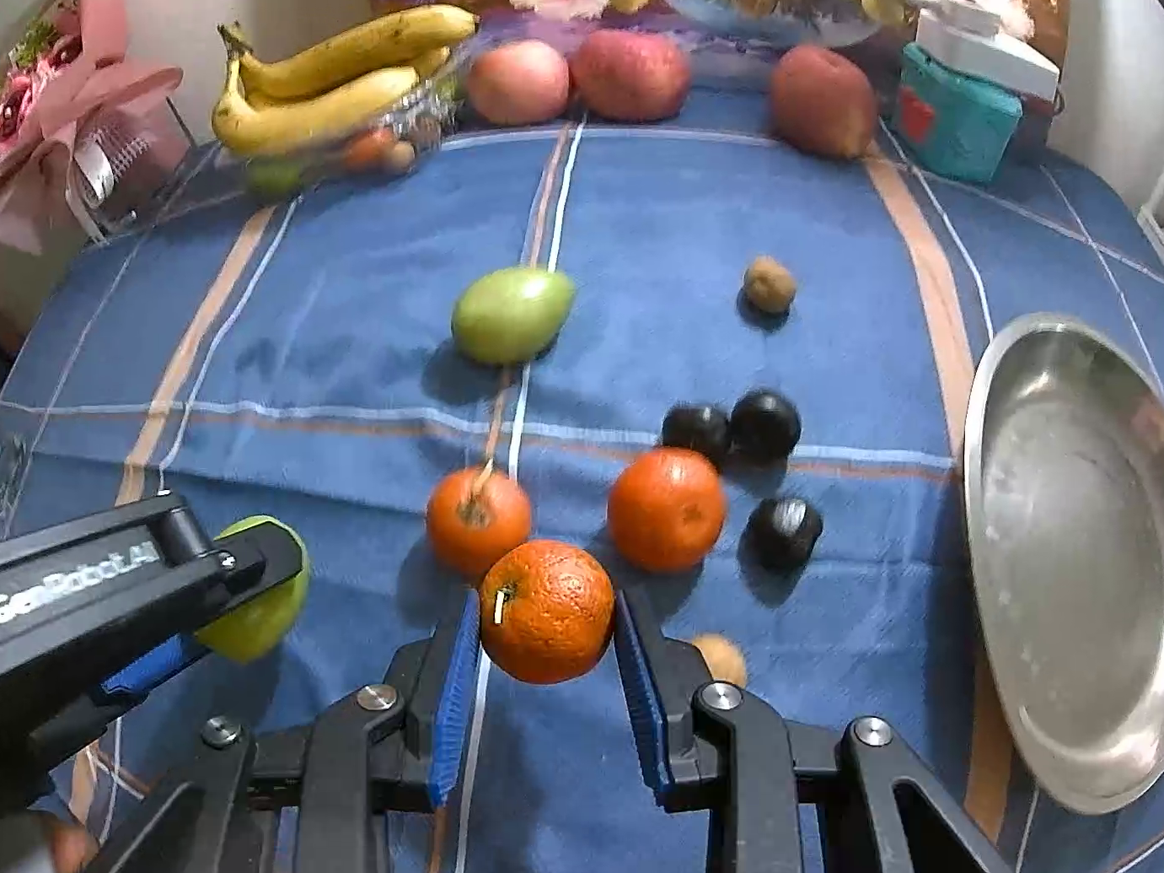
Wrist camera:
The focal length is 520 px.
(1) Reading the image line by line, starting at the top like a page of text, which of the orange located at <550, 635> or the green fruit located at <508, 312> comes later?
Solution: the orange
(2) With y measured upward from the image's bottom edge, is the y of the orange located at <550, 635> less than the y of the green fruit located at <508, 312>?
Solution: yes
